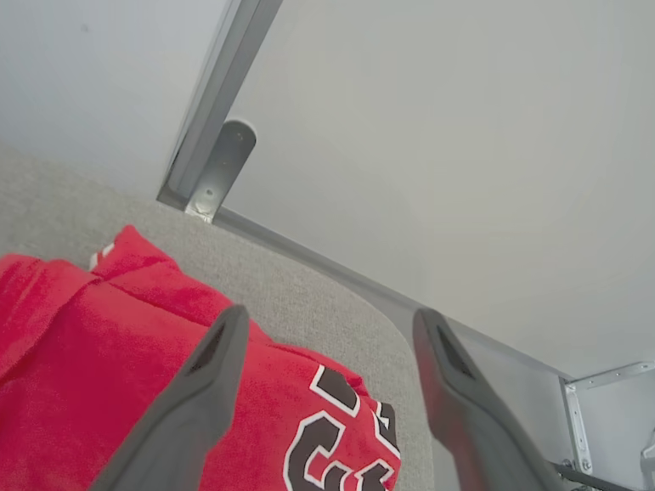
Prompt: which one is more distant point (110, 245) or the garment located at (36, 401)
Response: Point (110, 245).

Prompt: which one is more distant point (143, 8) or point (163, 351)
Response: Point (143, 8).

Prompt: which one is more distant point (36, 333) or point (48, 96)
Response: Point (48, 96).

